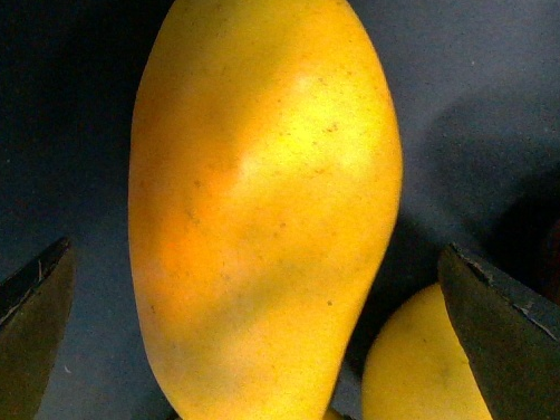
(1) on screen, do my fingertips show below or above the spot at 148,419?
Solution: above
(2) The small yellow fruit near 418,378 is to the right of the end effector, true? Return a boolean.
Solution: true
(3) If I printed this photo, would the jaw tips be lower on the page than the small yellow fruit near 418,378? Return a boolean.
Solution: false
